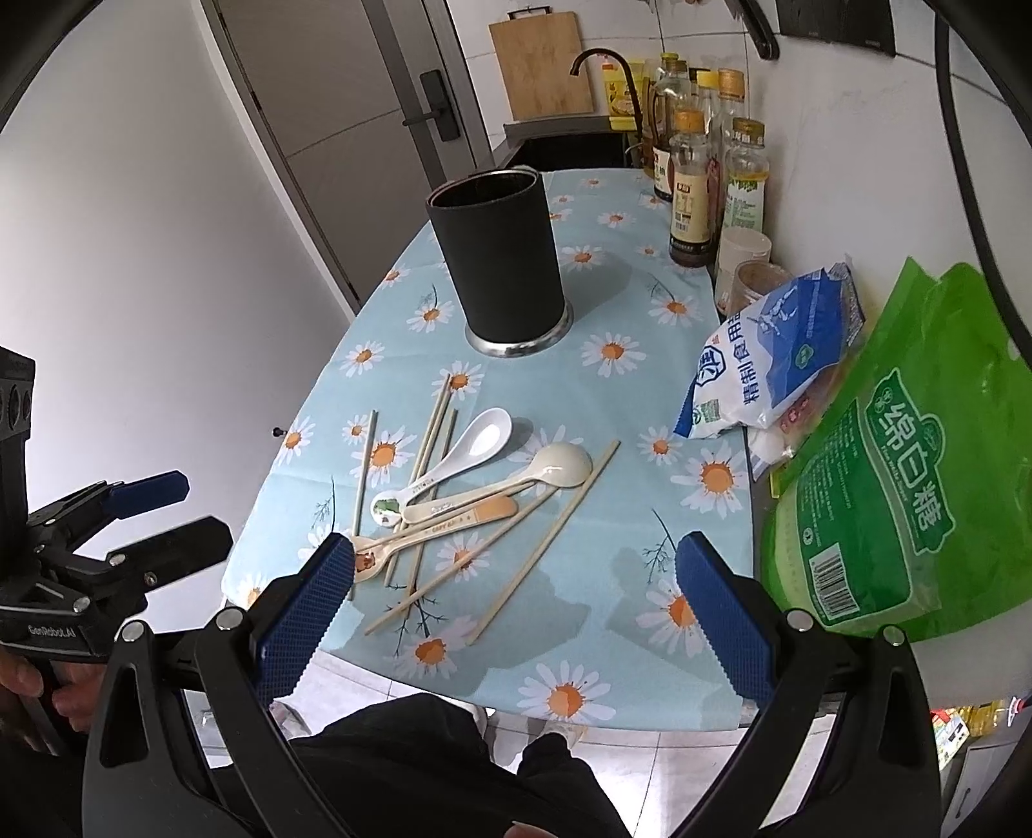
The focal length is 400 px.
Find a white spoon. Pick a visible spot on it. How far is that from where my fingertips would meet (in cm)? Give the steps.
Where the fingertips would meet: pixel (514, 536), depth ≈ 12.9 cm
White spoon: pixel (489, 432), depth ≈ 33.0 cm
Forward = object depth - fingertip depth = 33.0 - 12.9 = 20.1 cm
Right of the fingertips ≈ -2.0 cm
Down from the fingertips ≈ -3.3 cm
Total distance = sqrt(forward^2 + right^2 + down^2) = sqrt(20.1^2 + (-2.0)^2 + (-3.3)^2) = 20.5 cm
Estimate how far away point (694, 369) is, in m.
0.342
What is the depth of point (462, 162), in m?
1.174
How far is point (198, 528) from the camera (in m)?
0.109
